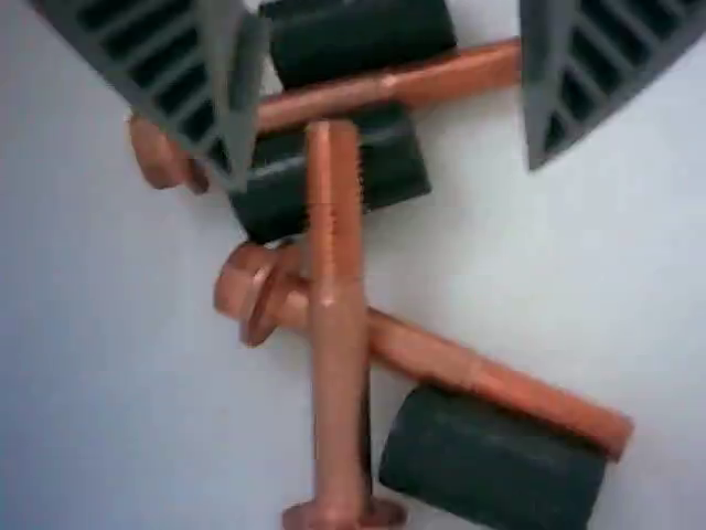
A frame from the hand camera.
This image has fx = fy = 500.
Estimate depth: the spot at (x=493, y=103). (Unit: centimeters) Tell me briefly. About 20.1 centimeters.
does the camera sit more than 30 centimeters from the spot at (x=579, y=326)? no
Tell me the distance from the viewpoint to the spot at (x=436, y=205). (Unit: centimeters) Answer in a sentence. I'd estimate 20.9 centimeters.
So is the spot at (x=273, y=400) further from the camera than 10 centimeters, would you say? yes
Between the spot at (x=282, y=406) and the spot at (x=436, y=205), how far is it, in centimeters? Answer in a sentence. My estimate is 11.3 centimeters.
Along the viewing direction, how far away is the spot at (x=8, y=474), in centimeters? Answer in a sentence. I'd say 23.2 centimeters.
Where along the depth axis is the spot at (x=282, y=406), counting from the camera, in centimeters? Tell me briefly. Approximately 22.6 centimeters.
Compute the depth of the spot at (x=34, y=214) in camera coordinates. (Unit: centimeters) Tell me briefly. Close to 20.8 centimeters.
